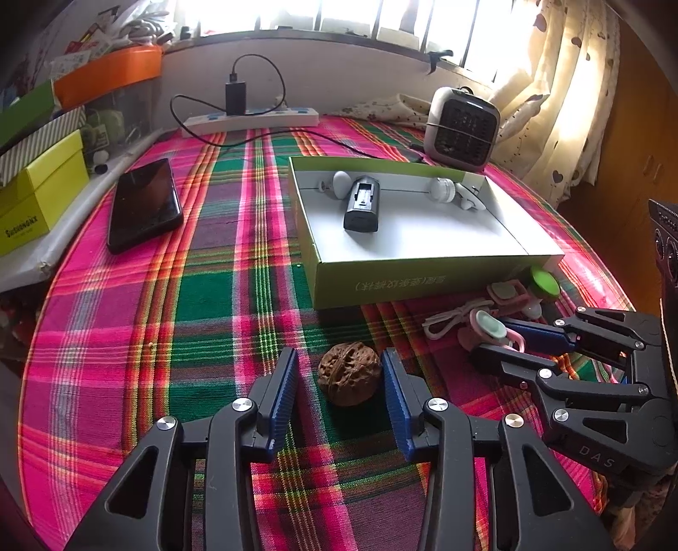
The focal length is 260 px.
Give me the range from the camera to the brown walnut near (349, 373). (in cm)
10.8 centimetres
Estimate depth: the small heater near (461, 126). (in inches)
12.3 inches
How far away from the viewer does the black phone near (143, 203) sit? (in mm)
184 millimetres
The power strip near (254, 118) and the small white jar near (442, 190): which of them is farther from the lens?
the power strip
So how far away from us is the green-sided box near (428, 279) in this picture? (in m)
0.147 metres
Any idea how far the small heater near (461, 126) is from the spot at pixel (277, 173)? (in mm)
290 millimetres
